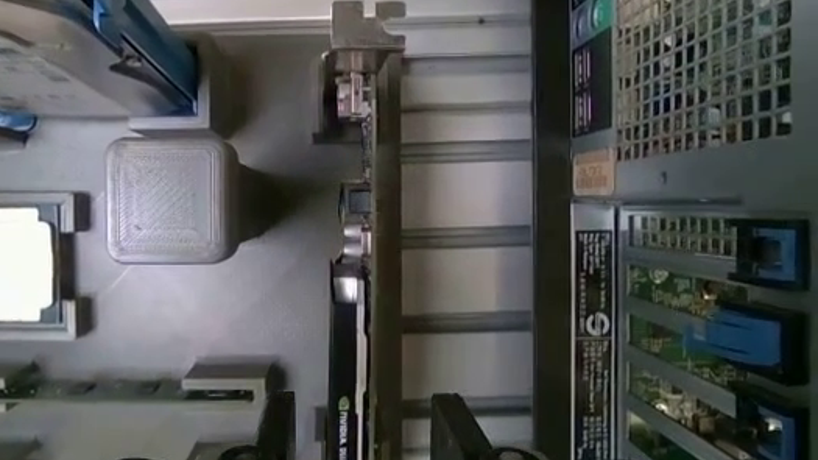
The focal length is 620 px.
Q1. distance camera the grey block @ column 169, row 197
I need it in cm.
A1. 13.8

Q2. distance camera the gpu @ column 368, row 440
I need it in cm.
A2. 20.6

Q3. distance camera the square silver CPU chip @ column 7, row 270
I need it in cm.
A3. 26.5

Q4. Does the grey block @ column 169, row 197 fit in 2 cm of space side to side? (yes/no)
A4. no

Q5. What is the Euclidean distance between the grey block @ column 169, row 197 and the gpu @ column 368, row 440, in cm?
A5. 11.5

